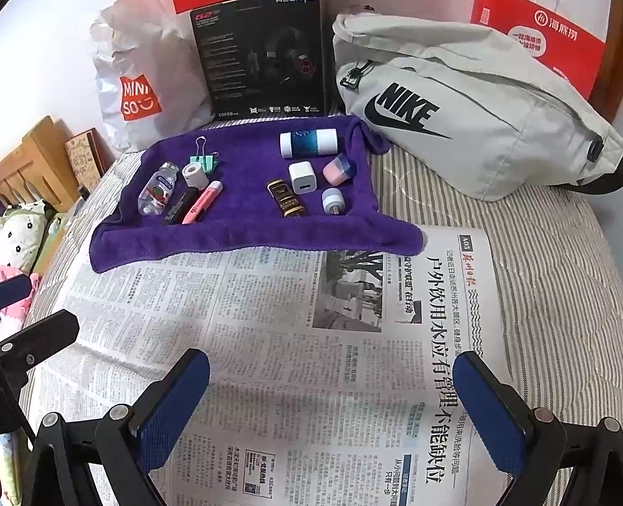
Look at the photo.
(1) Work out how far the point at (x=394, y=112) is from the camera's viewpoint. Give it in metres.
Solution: 0.330 m.
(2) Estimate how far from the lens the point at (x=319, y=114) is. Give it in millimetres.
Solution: 449 mm.
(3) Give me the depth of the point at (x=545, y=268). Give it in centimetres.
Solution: 24.6 cm.
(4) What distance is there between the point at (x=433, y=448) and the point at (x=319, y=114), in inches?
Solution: 19.1 in.
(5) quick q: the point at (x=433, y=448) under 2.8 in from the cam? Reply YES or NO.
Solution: NO.
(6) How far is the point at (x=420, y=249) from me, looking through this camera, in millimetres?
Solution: 265 mm.
